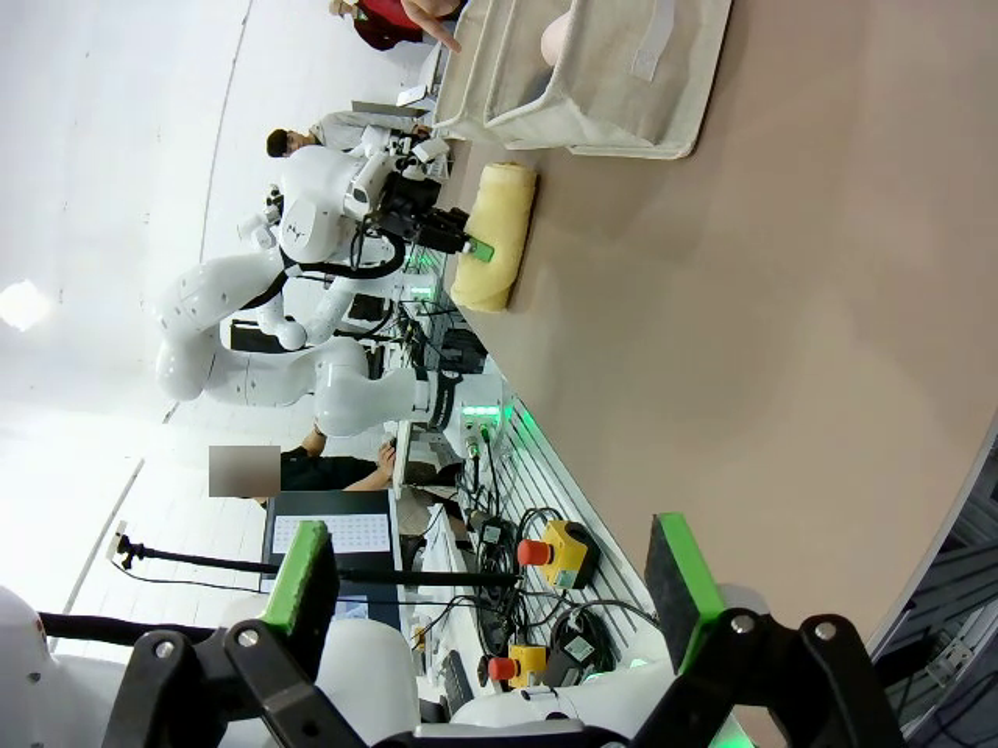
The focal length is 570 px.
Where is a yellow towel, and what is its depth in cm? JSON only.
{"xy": [496, 234], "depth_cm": 76.5}
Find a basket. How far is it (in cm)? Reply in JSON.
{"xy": [624, 94], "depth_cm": 39.1}
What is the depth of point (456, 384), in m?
1.183
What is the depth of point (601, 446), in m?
0.513
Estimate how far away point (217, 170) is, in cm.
391.7
